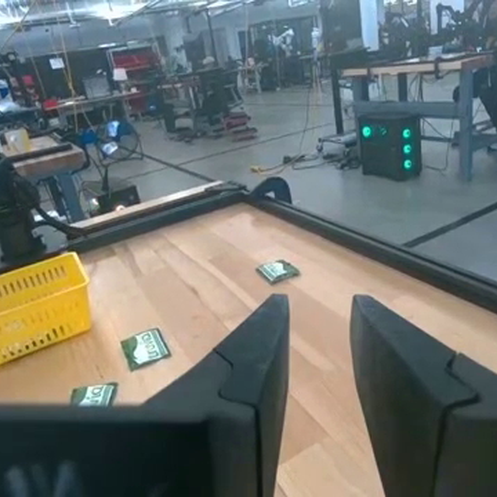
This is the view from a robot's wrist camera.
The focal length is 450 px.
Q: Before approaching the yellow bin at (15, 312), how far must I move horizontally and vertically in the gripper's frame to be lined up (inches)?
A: left by 10.3 inches, down by 6.0 inches
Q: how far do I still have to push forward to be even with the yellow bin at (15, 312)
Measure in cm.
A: 27.7 centimetres
